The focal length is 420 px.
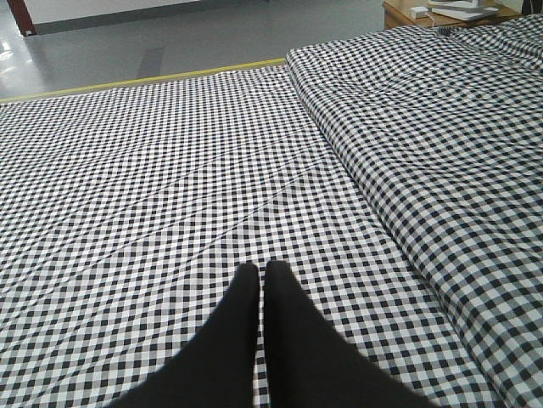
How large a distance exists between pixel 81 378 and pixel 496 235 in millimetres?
582

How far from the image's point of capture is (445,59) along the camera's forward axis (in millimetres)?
1075

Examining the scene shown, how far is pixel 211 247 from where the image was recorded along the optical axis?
2.394 ft

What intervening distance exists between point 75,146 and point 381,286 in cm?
86.7

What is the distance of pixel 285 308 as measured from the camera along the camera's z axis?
89 mm

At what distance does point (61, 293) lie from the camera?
2.233 feet

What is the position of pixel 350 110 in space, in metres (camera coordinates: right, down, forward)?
(0.202, -0.170, 0.955)

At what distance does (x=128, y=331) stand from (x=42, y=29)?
14.196 ft

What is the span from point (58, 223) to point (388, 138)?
67.5 cm

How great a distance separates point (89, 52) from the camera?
11.463 feet

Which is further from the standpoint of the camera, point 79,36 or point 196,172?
point 79,36

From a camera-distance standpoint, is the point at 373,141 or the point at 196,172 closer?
the point at 373,141

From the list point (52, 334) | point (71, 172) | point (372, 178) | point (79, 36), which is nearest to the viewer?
point (52, 334)

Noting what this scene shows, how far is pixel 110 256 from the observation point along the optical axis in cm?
74.0

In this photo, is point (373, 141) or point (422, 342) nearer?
point (422, 342)

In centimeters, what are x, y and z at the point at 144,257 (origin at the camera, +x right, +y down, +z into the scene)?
(-20.3, 12.5, 72.7)

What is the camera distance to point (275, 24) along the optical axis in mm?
3507

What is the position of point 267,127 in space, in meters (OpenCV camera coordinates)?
(0.015, -0.151, 1.080)

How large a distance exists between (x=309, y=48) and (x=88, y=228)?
880mm

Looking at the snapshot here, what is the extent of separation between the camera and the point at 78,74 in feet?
10.099

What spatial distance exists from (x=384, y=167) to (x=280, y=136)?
34.2cm

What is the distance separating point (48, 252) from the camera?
767 mm

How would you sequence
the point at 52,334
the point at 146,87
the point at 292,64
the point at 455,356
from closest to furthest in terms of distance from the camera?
the point at 455,356, the point at 52,334, the point at 292,64, the point at 146,87
